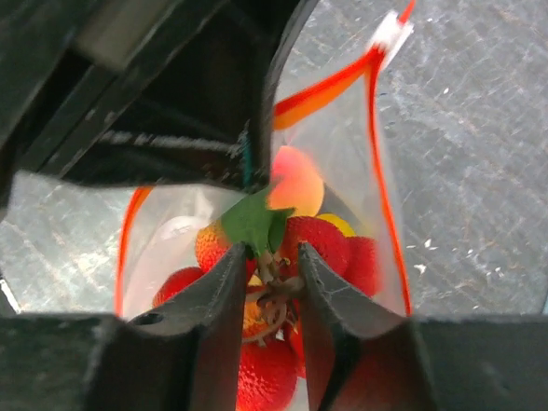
The spot at pixel 191,315 sits 7.8 centimeters from the camera.
The spot at pixel 504,285 sits 34.8 centimeters from the camera.
The spot at pixel 137,161 sits 10.8 centimeters from the camera.
The spot at pixel 9,182 sits 7.1 centimeters from the camera.
The spot at pixel 523,199 sits 35.7 centimeters from the camera.
The spot at pixel 234,347 sits 10.2 centimeters from the camera.
From where the picture was taken, the spot at pixel 458,224 is about 35.5 centimeters away.
The real-world distance between the spot at pixel 9,182 and the spot at pixel 191,315 is approximately 4.5 centimeters.
